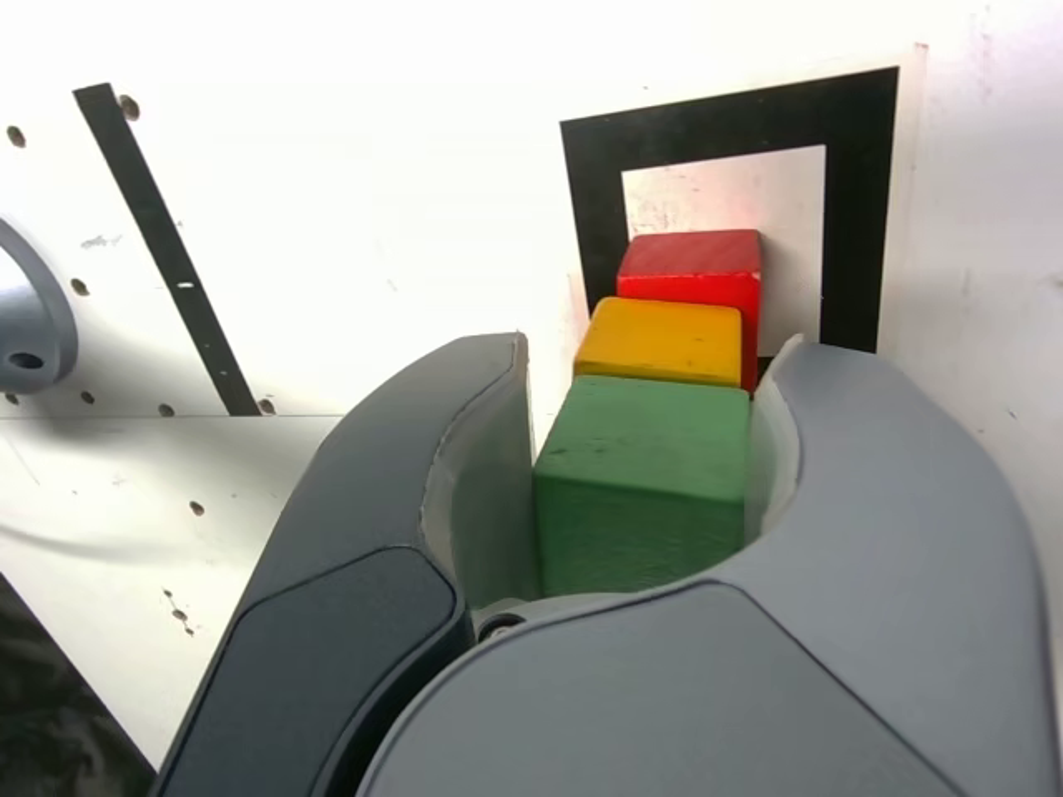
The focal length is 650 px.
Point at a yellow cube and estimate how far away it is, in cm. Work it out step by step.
Position in the image: (663, 344)
Opposite edges: (585, 335), (741, 346)
Apparent size = sqrt((741 - 585)^2 + (346 - 335)^2) = 156 px
True size: about 4.0 cm
Depth = focal length * true size / apparent size = 650 * 4.0 / 156 = 16.7 cm
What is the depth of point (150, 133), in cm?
25.2
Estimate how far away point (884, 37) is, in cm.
17.5
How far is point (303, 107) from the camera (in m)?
0.23
